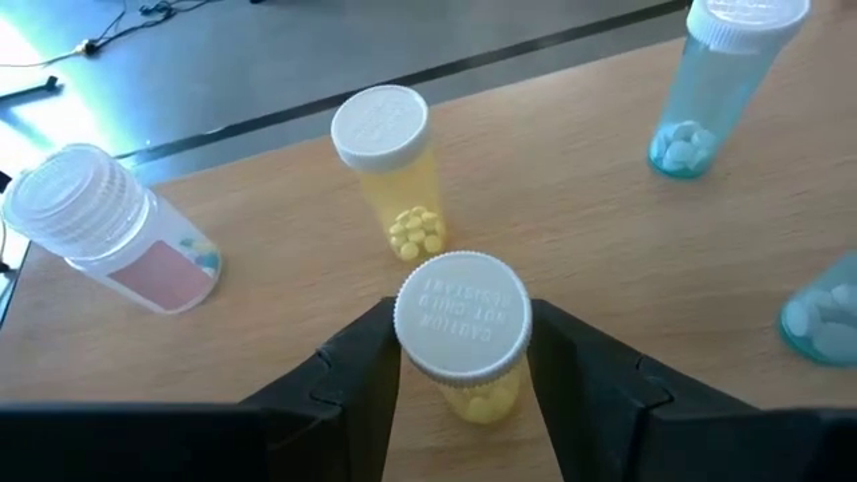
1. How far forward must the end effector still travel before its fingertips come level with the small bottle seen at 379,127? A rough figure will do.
2 centimeters
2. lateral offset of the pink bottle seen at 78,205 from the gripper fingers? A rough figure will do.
left by 11 centimeters
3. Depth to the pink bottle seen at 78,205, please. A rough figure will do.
12 centimeters
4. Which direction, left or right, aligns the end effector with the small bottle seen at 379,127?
left
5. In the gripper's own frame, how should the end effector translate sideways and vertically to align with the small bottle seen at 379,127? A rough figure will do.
left by 2 centimeters, up by 5 centimeters
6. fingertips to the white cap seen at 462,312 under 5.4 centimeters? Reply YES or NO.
YES
